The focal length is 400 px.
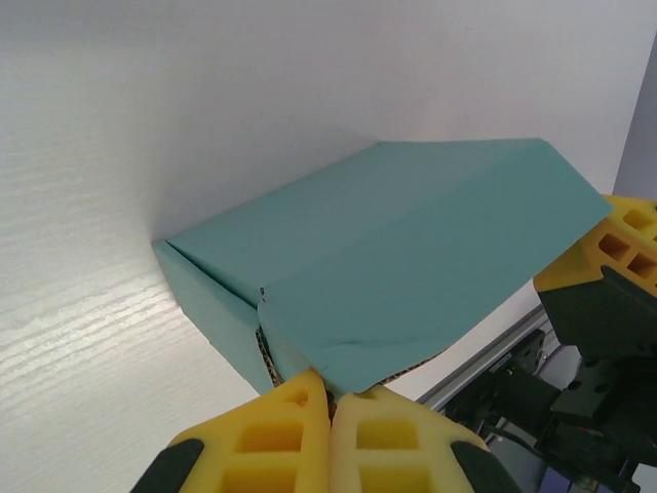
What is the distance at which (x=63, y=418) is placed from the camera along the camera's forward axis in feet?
0.60

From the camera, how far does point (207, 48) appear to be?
171 mm

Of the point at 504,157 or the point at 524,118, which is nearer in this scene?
the point at 504,157

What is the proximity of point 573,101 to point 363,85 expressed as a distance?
0.973 ft

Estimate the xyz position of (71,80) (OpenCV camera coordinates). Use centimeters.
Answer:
(-9.2, -6.0, 14.5)

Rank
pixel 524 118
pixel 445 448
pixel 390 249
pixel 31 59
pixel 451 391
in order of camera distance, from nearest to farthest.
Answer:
pixel 445 448
pixel 390 249
pixel 31 59
pixel 524 118
pixel 451 391

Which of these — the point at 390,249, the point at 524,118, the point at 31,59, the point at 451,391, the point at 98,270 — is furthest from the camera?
the point at 451,391

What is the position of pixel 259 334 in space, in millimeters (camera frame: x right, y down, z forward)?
(-18, 24, 110)

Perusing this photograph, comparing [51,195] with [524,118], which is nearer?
[51,195]

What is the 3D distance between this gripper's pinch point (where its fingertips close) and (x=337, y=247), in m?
0.04

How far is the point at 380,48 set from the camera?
23.0 cm

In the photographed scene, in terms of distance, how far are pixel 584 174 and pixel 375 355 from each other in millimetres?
520

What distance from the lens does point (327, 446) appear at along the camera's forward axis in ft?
0.20

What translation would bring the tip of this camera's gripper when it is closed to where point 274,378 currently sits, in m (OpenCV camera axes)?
(-0.017, 0.004, 0.025)

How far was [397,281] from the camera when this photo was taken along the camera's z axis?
0.11 metres

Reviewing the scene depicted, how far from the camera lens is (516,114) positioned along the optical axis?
1.135ft

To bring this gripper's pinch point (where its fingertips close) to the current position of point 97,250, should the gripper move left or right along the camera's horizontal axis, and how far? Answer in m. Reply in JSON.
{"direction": "left", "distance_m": 0.099}

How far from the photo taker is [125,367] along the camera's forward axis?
19.5 centimetres

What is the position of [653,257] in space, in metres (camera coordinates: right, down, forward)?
(0.137, 0.004, 0.166)

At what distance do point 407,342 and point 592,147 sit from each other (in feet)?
1.68

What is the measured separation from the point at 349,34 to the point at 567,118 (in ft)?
1.02

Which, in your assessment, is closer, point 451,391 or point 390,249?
point 390,249

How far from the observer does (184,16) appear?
16.2 cm

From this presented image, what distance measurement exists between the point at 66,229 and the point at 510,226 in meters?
0.16

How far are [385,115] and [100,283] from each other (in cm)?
18.3

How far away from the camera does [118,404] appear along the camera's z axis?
19.9 cm

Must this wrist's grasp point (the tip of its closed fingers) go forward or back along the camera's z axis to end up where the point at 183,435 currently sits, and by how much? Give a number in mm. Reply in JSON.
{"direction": "back", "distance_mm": 27}
